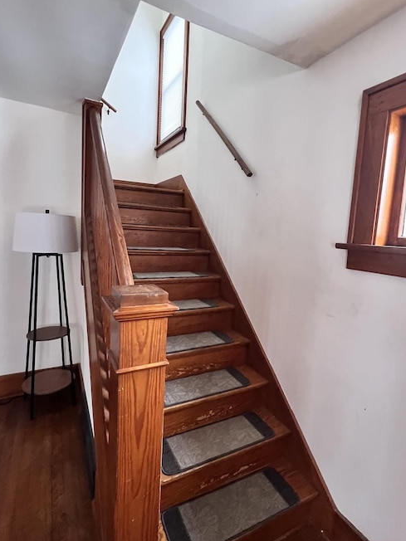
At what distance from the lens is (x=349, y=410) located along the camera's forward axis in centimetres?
122

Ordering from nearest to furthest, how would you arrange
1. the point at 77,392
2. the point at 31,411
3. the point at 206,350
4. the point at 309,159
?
the point at 309,159 < the point at 206,350 < the point at 31,411 < the point at 77,392

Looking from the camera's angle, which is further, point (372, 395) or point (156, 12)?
point (156, 12)

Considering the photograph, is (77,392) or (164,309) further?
(77,392)

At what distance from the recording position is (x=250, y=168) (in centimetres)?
180

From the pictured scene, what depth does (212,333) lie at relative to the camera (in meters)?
1.87

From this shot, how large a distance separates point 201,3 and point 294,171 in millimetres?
820

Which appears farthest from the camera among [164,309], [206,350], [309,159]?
[206,350]

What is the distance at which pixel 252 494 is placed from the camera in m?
1.36

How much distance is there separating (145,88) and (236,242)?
2590 mm

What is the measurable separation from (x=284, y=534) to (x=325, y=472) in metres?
0.33

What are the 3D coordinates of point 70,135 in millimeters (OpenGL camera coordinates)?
(-1075, 1109, -2237)

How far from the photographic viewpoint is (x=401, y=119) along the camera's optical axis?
1.03 metres

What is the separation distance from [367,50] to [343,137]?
33 centimetres

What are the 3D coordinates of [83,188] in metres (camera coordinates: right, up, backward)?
(-0.83, 0.58, -1.93)

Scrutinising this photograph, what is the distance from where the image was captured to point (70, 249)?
2.01 meters

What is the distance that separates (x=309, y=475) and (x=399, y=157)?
1.53 meters

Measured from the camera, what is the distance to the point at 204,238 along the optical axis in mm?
2337

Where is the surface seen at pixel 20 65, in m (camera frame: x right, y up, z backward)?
(-1.03, 1.16, -1.53)

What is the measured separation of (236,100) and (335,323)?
1.65 m

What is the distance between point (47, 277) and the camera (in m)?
2.33

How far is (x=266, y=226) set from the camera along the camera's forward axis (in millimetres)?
1652

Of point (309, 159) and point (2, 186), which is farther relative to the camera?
point (2, 186)
